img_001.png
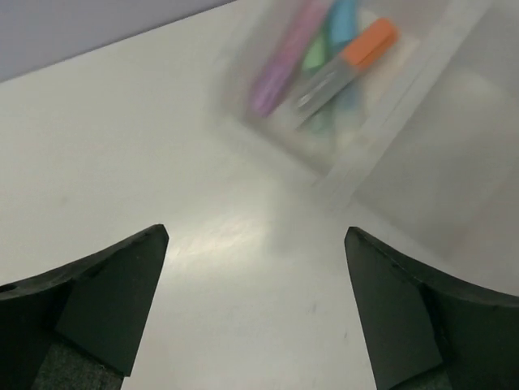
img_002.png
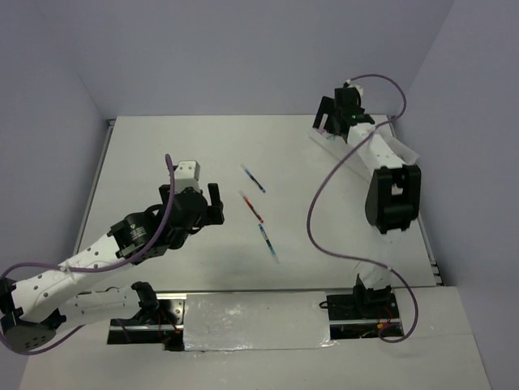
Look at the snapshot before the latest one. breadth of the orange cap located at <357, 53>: 23 mm
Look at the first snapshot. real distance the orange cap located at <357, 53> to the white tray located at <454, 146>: 113 mm
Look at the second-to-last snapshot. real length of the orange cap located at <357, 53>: 43 mm
